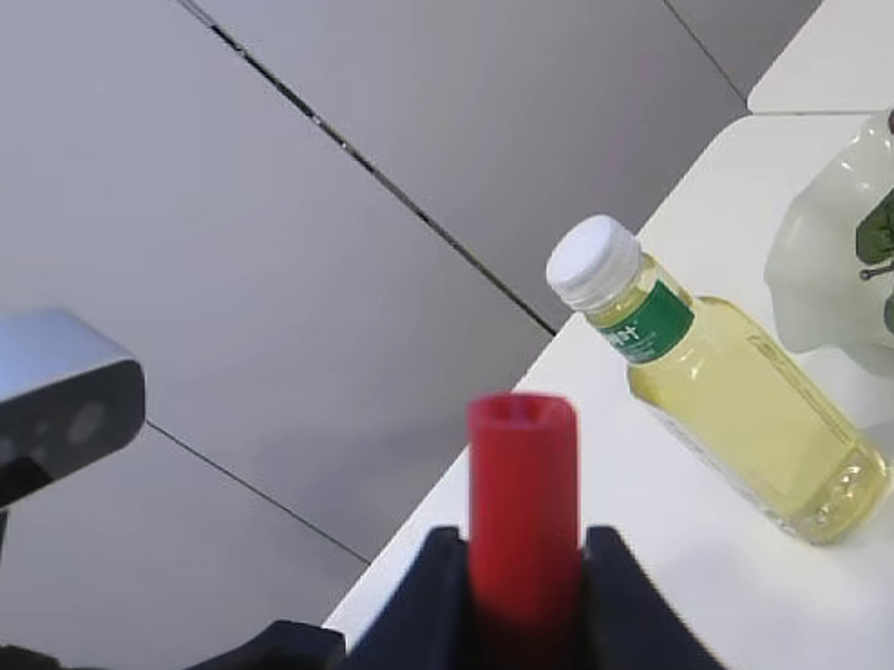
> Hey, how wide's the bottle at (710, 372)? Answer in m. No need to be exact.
0.06
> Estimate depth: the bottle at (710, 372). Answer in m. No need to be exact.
0.40
